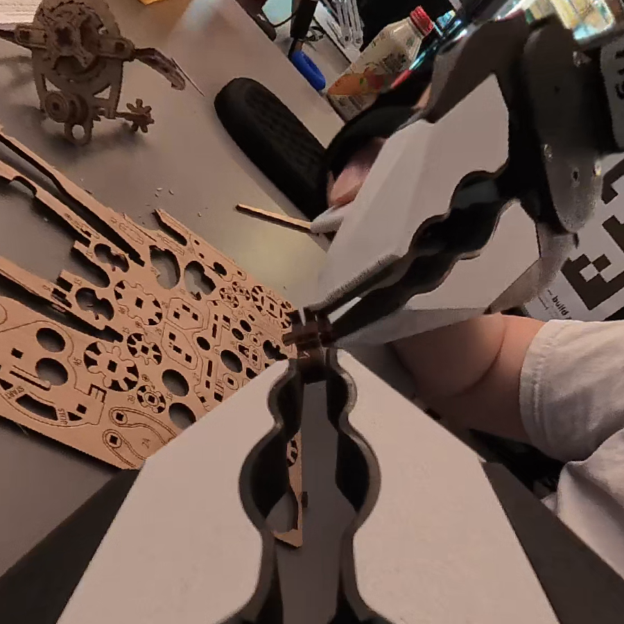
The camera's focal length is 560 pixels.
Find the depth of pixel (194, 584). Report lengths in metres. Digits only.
0.069

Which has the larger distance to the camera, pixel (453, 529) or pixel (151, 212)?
pixel (151, 212)

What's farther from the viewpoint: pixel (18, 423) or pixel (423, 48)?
pixel (423, 48)

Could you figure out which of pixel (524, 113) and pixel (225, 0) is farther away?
pixel (225, 0)

